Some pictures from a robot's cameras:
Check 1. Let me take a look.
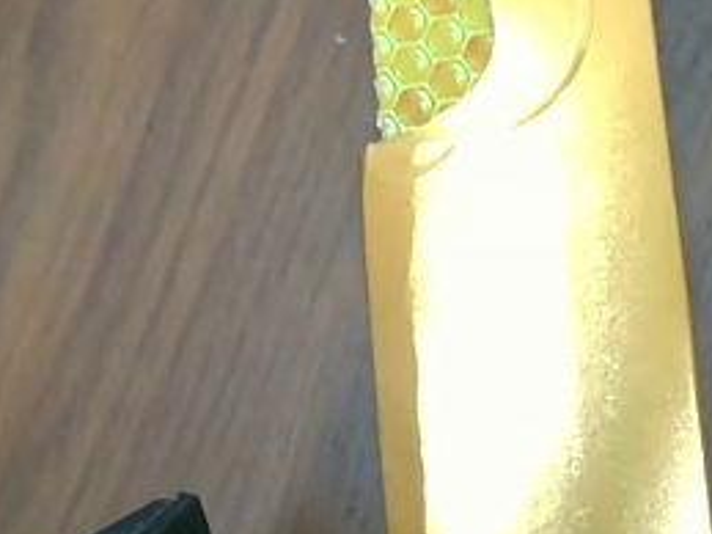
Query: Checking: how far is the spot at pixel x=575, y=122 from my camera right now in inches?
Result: ~5.2in
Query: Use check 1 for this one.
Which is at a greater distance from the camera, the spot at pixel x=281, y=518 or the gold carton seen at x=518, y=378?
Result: The spot at pixel x=281, y=518
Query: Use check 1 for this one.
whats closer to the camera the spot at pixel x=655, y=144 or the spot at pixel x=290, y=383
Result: The spot at pixel x=655, y=144
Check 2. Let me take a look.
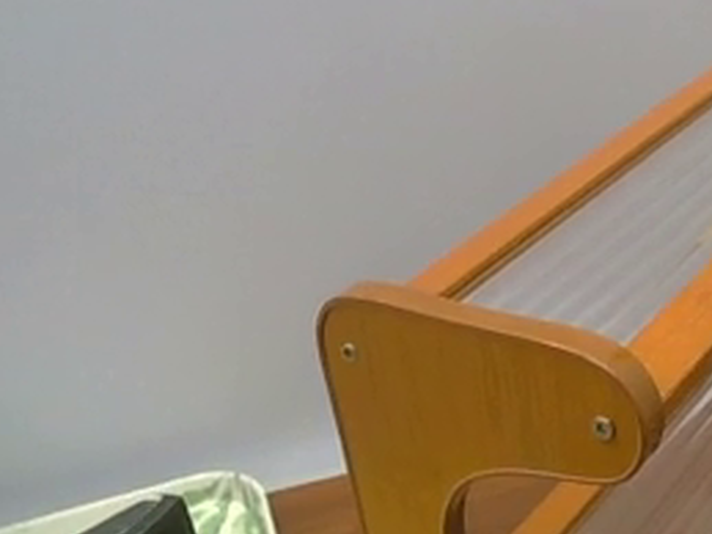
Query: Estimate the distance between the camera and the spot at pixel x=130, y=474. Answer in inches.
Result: ~30.4in
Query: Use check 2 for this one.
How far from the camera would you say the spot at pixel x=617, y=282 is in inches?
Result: ~12.6in
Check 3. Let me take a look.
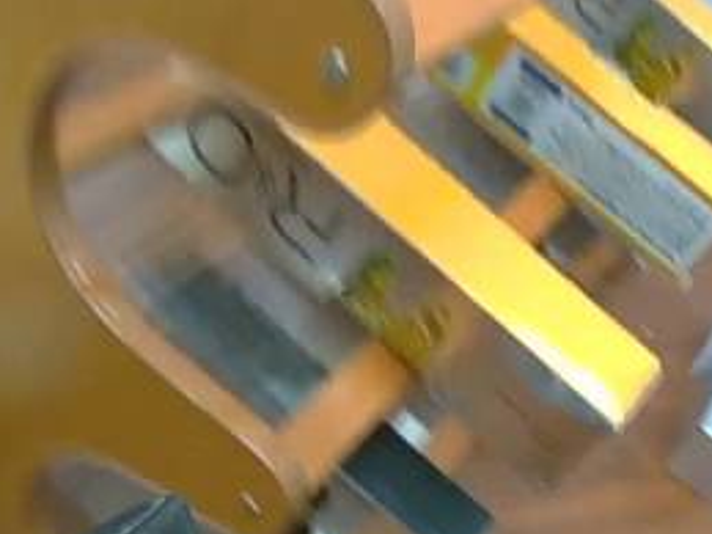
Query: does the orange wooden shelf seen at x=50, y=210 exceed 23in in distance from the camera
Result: No
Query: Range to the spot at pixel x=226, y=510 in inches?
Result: ~12.5in
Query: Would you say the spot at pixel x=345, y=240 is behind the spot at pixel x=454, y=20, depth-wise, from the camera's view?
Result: Yes
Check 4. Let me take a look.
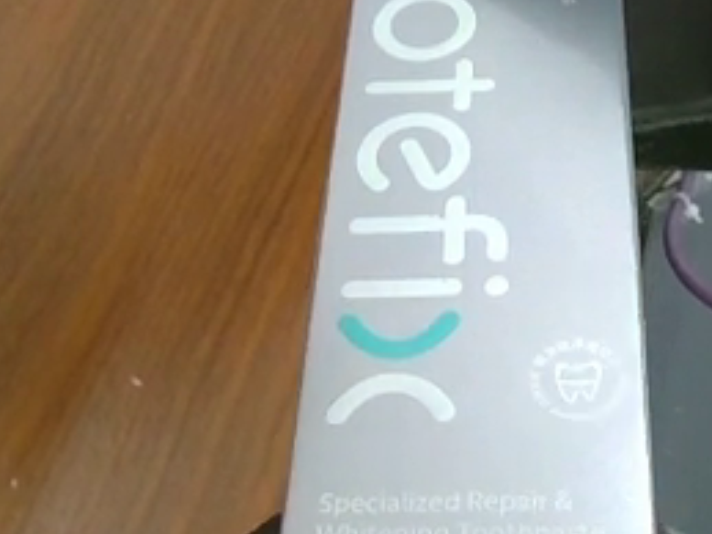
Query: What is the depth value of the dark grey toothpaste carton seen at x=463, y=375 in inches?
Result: ~5.1in
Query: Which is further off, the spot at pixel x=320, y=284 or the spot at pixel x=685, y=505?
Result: The spot at pixel x=685, y=505
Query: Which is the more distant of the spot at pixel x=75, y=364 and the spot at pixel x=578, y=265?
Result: The spot at pixel x=75, y=364
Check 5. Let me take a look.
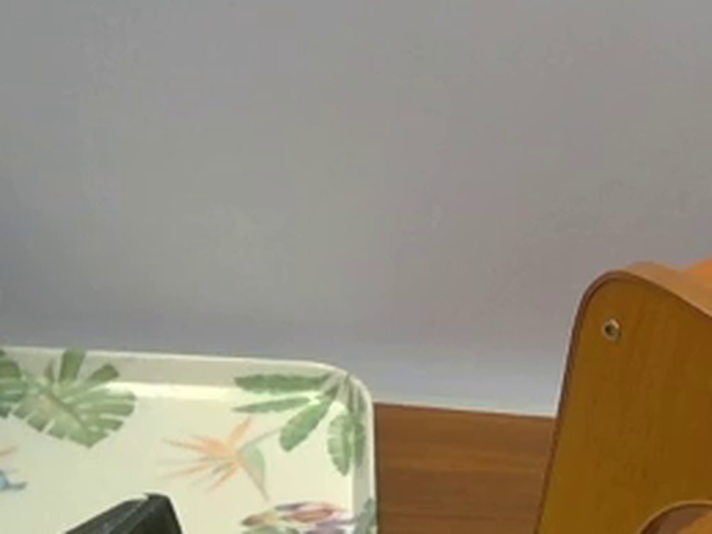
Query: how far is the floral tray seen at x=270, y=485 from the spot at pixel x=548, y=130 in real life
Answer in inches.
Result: ~10.7in
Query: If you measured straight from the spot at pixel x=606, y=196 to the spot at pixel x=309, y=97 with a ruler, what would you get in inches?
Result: ~7.7in
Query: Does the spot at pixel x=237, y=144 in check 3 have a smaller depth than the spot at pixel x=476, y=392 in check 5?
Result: Yes
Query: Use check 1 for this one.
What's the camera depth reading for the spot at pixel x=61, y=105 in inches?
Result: ~8.1in
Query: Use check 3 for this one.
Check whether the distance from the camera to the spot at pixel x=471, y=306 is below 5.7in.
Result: No
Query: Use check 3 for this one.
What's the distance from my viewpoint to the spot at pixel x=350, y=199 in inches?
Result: ~13.7in
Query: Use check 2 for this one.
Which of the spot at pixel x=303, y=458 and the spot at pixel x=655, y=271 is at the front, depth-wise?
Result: The spot at pixel x=655, y=271
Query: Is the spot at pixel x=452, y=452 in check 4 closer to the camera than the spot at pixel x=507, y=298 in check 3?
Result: Yes
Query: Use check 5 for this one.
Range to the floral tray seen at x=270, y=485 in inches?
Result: ~25.0in
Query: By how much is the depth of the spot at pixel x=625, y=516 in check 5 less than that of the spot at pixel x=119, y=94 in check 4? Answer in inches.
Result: 3.4in
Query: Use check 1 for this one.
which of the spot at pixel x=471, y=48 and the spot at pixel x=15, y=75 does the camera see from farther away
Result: The spot at pixel x=15, y=75
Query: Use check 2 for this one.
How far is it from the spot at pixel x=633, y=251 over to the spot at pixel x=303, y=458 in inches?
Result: ~18.7in
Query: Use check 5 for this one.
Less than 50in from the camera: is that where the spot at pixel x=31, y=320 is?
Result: Yes
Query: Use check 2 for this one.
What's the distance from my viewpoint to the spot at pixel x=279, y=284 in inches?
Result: ~28.7in
